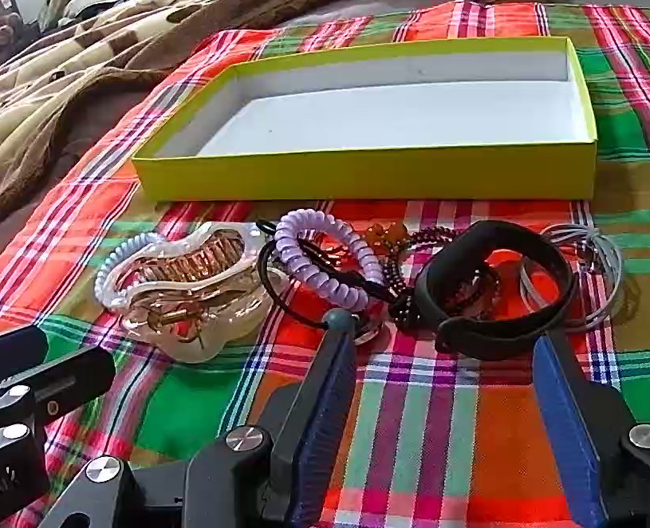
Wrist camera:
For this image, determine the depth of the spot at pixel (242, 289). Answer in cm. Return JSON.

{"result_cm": 21.1}

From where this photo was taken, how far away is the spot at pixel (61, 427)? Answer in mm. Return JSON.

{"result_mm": 208}

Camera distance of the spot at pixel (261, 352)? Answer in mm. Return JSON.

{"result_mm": 207}

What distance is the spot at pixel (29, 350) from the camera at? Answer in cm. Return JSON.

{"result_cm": 19.3}

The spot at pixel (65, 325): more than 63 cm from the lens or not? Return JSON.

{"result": false}

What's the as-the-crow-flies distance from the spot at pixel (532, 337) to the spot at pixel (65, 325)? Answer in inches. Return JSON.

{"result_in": 9.6}

